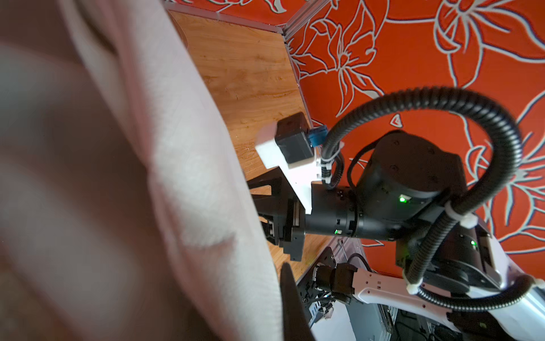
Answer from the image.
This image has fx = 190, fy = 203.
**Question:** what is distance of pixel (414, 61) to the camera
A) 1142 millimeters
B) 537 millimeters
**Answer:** B)

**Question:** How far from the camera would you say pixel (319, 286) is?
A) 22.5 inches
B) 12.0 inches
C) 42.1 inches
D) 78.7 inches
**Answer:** A)

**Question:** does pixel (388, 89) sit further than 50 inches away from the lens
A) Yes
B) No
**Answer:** B)

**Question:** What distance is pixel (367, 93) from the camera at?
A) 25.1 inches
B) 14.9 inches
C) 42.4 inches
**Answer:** A)

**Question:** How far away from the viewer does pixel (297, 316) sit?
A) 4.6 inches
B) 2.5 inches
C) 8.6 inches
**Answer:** B)

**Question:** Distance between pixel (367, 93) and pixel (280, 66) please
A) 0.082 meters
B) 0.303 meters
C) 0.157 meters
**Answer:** B)

